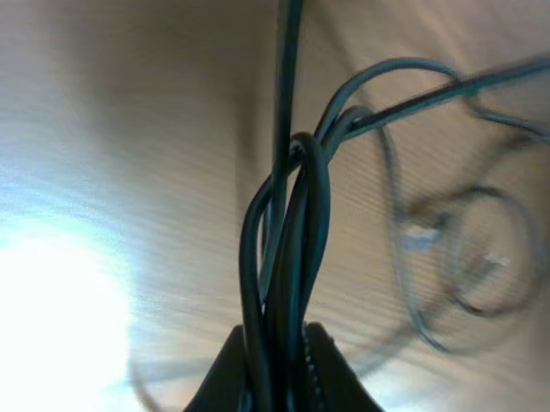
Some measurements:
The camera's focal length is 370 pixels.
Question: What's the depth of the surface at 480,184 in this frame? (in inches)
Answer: Looks like 10.5 inches.

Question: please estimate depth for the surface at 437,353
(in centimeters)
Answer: Maybe 30.6 centimeters.

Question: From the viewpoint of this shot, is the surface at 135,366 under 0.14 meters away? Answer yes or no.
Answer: no

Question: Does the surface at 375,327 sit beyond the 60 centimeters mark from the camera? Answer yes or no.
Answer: no

